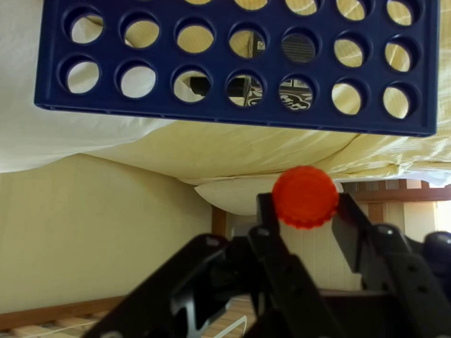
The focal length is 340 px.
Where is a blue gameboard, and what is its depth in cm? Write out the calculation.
Location: (272, 65)
Opposite edges: (38, 58), (437, 68)
Apparent size = sqrt((437 - 38)**2 + (68 - 58)**2) = 399 px
Real size ~ 26.3 cm
Depth = focal length * real size / apparent size = 340 * 26.3 / 399 = 22.4 cm
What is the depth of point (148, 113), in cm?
23.3
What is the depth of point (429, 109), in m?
0.236
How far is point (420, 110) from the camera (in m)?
0.236
